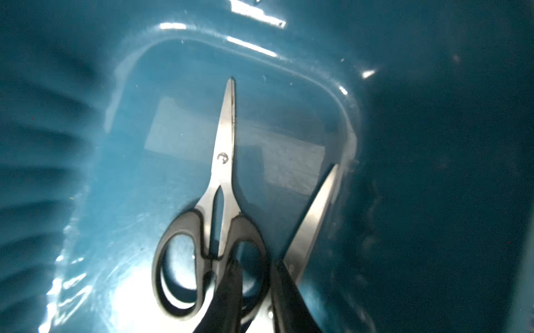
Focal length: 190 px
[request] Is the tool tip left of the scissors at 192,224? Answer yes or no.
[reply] No
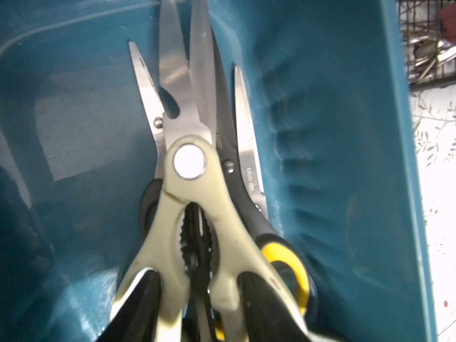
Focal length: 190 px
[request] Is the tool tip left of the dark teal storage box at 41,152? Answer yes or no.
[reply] No
